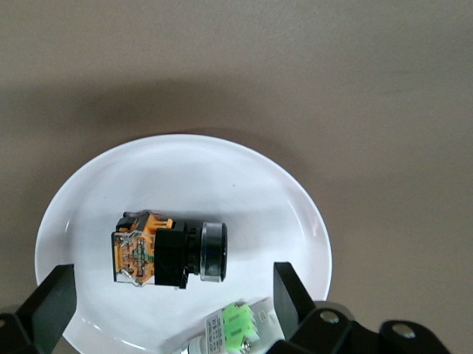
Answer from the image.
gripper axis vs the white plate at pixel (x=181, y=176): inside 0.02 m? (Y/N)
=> N.
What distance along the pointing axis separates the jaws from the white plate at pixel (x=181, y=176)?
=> ~2 in.
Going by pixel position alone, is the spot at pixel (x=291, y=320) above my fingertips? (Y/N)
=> N.
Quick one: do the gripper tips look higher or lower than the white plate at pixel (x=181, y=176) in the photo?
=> Lower.
